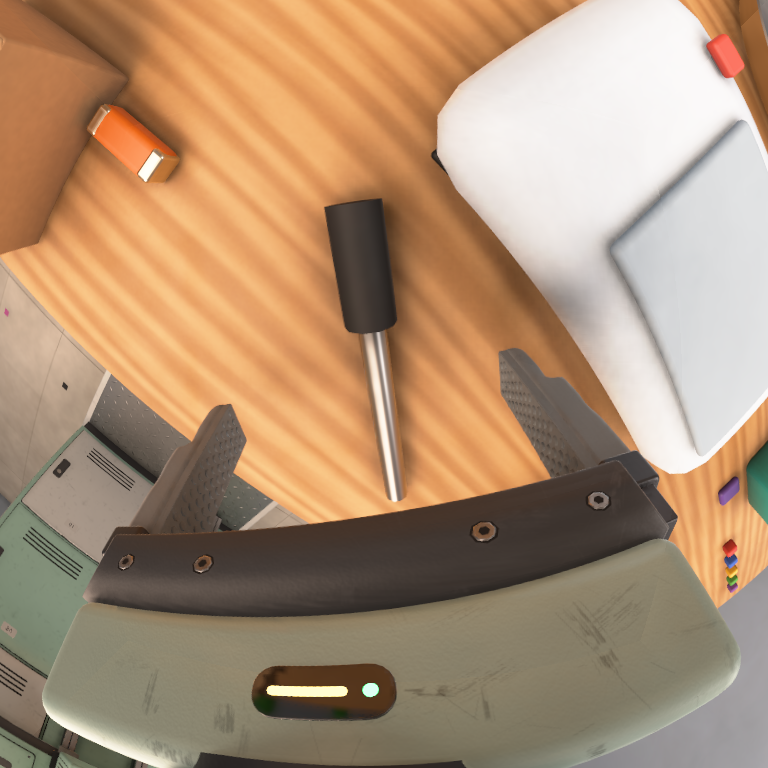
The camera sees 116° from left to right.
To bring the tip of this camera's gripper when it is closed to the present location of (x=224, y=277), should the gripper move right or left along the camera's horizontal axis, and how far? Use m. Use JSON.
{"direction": "left", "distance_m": 0.063}

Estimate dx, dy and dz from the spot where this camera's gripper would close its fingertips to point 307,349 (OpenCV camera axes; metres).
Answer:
(-0.027, -0.022, 0.018)

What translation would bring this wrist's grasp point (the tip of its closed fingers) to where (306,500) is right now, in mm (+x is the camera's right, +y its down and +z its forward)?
(-38, 63, 61)

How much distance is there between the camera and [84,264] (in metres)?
0.143

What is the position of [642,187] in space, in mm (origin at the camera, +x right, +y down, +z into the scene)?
(80, -61, 87)

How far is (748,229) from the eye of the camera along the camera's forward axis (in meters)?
0.085

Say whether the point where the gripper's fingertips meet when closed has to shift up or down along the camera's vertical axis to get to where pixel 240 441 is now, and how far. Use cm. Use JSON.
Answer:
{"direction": "down", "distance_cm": 1.8}

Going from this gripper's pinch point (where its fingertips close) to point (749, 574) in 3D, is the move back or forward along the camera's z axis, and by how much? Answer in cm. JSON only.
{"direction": "forward", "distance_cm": 21.7}

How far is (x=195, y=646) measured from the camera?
43 mm

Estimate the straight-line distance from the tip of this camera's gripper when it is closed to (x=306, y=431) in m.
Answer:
0.053

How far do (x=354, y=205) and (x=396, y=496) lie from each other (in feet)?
0.477

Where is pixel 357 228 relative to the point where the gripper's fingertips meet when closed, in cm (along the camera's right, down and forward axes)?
(-0.2, -6.1, -2.6)

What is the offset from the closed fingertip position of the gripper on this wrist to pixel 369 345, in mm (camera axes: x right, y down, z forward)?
(2, -22, 2)

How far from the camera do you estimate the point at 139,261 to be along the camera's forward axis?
0.146m

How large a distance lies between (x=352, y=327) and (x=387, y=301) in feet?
0.056

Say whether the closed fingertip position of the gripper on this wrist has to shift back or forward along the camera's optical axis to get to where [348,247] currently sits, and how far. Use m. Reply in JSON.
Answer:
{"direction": "back", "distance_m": 0.023}

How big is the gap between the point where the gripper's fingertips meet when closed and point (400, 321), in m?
0.039

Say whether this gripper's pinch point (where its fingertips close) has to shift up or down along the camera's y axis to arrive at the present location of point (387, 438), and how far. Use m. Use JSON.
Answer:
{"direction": "down", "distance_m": 0.020}

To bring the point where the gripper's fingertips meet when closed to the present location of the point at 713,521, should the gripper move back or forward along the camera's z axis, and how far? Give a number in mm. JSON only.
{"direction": "forward", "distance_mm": 112}

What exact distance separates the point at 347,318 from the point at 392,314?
18 millimetres
